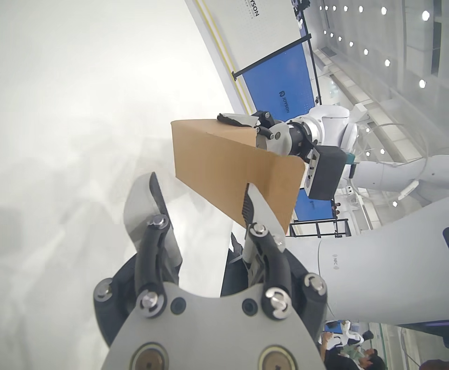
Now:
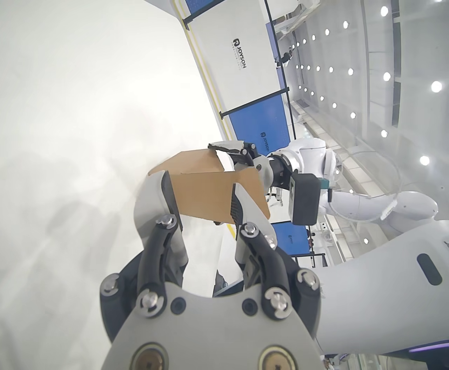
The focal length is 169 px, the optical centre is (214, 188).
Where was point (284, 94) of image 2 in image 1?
[305, 42]
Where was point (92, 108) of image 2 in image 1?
[78, 100]
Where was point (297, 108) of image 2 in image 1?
[323, 58]
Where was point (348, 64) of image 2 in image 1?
[380, 2]
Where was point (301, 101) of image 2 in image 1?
[327, 49]
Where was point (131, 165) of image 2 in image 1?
[129, 153]
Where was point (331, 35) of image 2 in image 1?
out of view
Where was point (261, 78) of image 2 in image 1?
[277, 26]
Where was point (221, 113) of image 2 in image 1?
[233, 74]
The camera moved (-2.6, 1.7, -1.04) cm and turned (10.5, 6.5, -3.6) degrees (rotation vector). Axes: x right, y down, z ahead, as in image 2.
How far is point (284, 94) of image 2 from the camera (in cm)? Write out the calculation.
Same point in image 1: (305, 42)
Lens distortion: too large to triangulate
Depth by eye: about 257.9 cm
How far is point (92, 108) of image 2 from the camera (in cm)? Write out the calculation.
Same point in image 1: (78, 100)
Lens distortion: too large to triangulate
Depth by eye: about 19.0 cm
